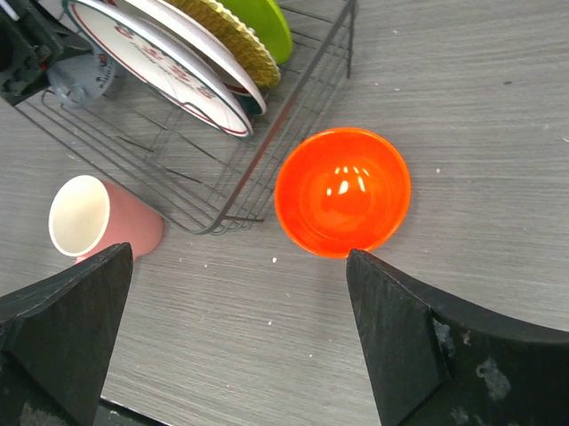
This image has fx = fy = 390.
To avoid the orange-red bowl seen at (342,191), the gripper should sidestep left.
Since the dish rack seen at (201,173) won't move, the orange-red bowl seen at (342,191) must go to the left in the image to meet it.
